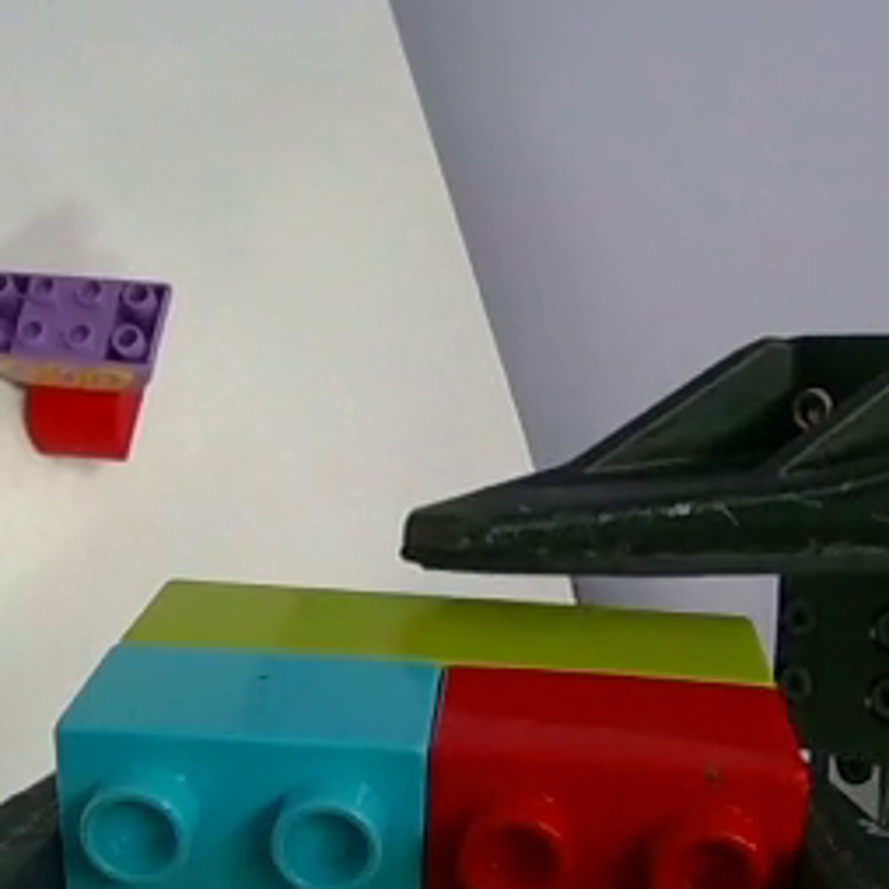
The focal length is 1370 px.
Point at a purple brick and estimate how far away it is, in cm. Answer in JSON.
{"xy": [40, 330], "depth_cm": 43.3}
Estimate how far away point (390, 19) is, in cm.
66.3
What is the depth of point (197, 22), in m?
0.542
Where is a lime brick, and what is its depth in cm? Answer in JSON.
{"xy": [194, 614], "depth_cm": 13.5}
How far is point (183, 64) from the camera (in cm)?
53.2
